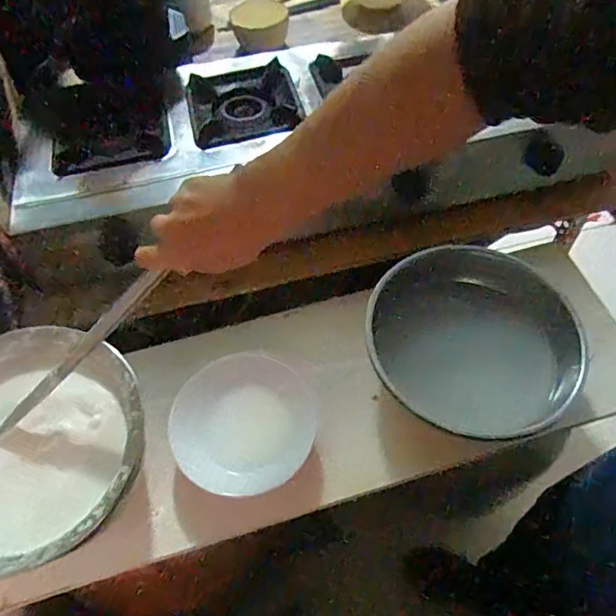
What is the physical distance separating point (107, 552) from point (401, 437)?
1.264 feet

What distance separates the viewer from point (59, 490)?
0.579 metres

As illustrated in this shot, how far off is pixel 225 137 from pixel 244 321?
27.7 centimetres

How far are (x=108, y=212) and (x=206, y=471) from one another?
0.361 m

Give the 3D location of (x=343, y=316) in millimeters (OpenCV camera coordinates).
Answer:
(56, 13, 824)

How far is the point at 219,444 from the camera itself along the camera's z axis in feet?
2.154

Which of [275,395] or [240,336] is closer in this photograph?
[275,395]

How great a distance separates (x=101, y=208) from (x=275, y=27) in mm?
462

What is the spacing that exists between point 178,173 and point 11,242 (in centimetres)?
23.5

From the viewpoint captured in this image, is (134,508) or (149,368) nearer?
(134,508)

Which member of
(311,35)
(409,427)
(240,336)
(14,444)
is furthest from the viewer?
(311,35)

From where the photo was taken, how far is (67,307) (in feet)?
2.285

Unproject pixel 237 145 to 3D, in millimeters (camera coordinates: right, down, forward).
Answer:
(-104, -238, 773)

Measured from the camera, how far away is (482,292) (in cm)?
78.1

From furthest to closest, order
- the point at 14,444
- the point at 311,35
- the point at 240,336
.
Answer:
the point at 311,35 > the point at 240,336 > the point at 14,444

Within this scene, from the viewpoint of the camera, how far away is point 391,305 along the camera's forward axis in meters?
0.816

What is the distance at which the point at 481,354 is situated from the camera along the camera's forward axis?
805 mm

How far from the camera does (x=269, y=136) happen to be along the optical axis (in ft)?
2.538

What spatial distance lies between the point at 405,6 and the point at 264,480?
2.860ft

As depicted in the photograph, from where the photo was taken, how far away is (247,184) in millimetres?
514

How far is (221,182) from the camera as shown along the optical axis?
49.9cm

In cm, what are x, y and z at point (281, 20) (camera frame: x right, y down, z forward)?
(-4.6, -49.4, 90.5)

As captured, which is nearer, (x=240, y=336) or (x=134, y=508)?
(x=134, y=508)
